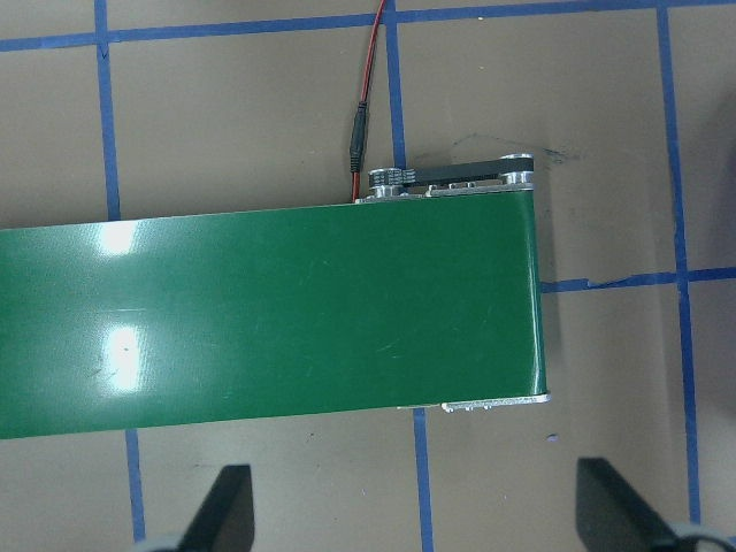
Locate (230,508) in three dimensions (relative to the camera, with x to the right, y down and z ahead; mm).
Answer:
(-33, 55, 123)

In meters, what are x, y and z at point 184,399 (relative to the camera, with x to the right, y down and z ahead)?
(-0.138, 0.092, 0.386)

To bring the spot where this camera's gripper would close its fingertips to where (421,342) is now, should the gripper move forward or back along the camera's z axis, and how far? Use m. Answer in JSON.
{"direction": "forward", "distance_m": 0.232}

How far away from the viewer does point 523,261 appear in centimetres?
39.5

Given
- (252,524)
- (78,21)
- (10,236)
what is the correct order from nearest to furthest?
(252,524), (10,236), (78,21)

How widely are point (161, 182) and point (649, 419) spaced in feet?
1.54

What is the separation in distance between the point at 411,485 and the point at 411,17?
402 millimetres

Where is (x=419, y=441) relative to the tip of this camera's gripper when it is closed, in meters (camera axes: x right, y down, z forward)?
(0.027, 0.086, 0.300)

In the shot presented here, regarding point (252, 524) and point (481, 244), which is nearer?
point (252, 524)

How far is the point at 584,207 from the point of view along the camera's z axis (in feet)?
1.51

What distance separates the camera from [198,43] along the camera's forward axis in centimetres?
44.6

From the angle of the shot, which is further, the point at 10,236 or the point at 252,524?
the point at 10,236

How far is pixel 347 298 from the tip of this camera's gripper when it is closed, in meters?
0.24

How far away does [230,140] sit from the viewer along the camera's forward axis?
44.9 cm

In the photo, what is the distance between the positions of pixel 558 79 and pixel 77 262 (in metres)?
0.41

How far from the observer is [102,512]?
44.9 centimetres

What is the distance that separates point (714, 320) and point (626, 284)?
0.09m

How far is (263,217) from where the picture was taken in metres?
0.39

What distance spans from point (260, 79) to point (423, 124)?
0.470 ft

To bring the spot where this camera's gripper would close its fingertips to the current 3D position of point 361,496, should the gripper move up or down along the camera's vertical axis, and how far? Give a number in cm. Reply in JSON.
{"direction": "down", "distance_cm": 13.3}

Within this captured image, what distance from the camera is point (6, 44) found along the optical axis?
44.0 centimetres

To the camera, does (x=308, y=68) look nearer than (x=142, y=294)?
No

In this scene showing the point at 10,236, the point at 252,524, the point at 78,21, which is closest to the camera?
the point at 252,524

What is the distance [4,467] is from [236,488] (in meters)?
0.44

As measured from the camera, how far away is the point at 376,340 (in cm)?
39.1

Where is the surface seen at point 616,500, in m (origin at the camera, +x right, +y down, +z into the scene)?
(0.055, 0.052, 0.121)

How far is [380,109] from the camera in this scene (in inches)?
17.82
